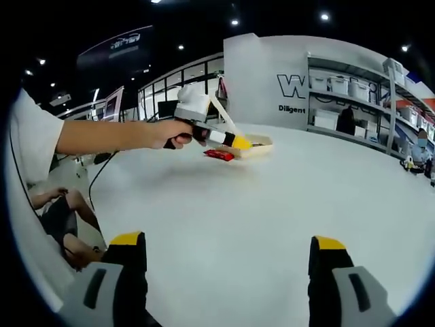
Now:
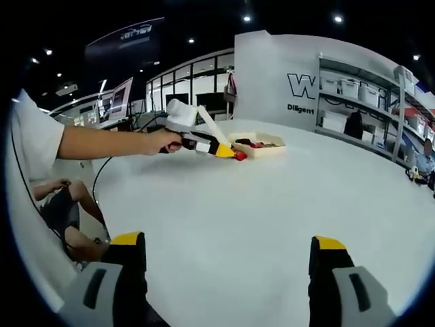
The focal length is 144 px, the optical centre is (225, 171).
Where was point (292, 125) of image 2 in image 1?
[284, 126]
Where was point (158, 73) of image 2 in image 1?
[149, 80]
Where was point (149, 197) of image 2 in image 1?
[143, 201]
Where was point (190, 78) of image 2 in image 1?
[181, 85]
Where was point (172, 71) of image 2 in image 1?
[163, 78]
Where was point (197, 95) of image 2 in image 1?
hidden
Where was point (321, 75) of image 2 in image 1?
[310, 74]
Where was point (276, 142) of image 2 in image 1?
[265, 142]
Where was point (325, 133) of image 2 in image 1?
[317, 131]
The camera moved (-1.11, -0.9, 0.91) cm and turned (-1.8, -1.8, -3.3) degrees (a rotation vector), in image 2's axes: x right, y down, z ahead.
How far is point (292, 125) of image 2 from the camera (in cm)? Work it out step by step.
Same point in image 1: (284, 126)
Lens distortion: too large to triangulate
Depth ≈ 242.6 cm
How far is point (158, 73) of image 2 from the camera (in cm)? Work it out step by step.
Same point in image 1: (149, 80)
Lens distortion: too large to triangulate
Depth ≈ 391.5 cm
